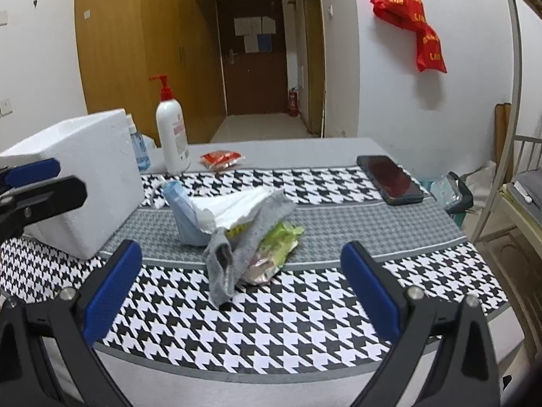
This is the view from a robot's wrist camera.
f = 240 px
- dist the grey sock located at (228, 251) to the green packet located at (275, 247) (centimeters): 5.2
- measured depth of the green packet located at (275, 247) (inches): 9.2
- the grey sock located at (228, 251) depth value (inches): 8.3
